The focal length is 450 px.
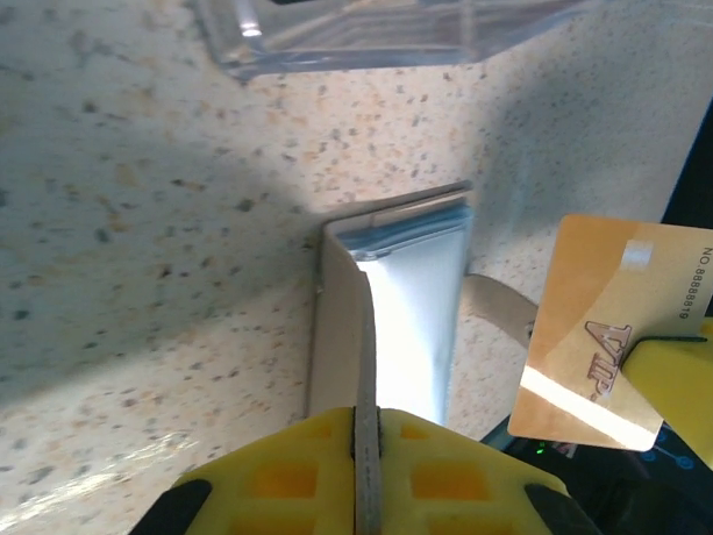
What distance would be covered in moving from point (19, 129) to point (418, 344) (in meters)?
0.130

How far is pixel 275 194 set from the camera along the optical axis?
0.110 meters

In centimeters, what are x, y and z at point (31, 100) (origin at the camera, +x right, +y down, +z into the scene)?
(-5.0, -2.6, 7.0)

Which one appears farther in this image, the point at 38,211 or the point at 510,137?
the point at 510,137

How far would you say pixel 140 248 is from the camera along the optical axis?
3.58 inches

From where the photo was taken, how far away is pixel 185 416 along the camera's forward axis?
11.6cm

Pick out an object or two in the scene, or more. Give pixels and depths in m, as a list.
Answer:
- gold card [605,339]: 0.153 m
- card holder [398,293]: 0.148 m

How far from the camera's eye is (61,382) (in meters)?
0.089

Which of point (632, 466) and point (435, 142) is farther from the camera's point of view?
point (632, 466)

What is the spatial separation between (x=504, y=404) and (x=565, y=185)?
0.163 meters

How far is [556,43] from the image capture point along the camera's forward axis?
0.596ft

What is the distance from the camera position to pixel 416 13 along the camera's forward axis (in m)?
0.120

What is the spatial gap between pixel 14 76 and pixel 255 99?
42 millimetres

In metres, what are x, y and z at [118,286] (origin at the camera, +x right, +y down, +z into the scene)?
(-0.048, 0.004, 0.091)

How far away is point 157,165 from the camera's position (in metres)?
0.087

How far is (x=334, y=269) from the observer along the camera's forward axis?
0.409ft

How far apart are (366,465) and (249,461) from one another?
1.8 cm
